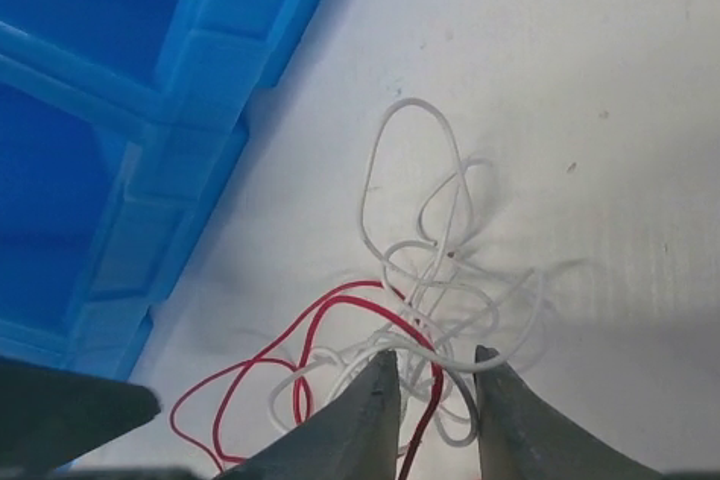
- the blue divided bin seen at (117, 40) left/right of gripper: left
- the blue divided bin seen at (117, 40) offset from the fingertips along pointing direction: 5.2 inches
